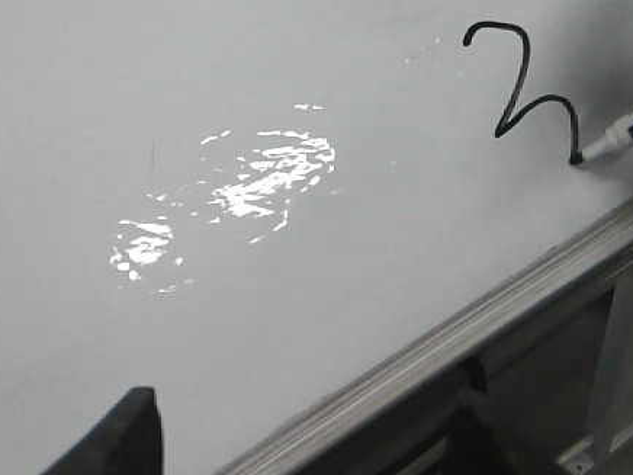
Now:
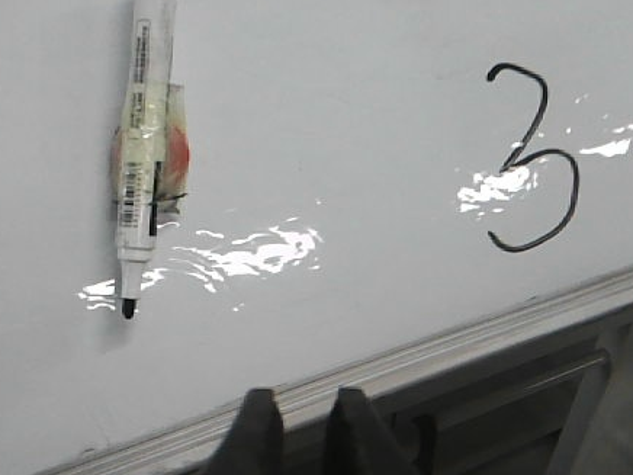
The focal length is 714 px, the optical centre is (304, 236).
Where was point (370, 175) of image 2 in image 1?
[366, 173]
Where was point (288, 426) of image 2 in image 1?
[344, 431]
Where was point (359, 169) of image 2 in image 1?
[353, 171]
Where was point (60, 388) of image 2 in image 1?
hidden
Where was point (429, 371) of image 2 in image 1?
[463, 345]
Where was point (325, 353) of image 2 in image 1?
[361, 356]
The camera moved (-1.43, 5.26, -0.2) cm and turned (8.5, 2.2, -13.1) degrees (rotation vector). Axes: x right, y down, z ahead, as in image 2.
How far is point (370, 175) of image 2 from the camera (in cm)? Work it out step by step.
Same point in image 1: (366, 173)
Lens distortion: small
Corrected for the turn = (366, 173) rotated by (-8.5, -2.2, 13.1) degrees = (339, 291)
Disparity in y = 291 - 175 = 116 px
Pixels from centre = 291 - 236 = 55 px
Depth = (focal length · move down - pixels from centre · move ahead) / disparity = (714 · 5.26 - 55 · (-0.2)) / 116 = (3755.64 - (-11)) / 116 = 3766.64 / 116 = 32.5 cm
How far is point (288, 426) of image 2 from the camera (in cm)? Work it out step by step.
Same point in image 1: (344, 431)
Lens distortion: small
Corrected for the turn = (344, 431) rotated by (-8.5, -2.2, 13.1) degrees = (258, 551)
Disparity in y = 551 - 426 = 125 px
Pixels from centre = 551 - 236 = 315 px
Depth = (focal length · move down - pixels from centre · move ahead) / disparity = (714 · 5.26 - 315 · (-0.2)) / 125 = (3755.64 - (-63)) / 125 = 3818.64 / 125 = 30.5 cm
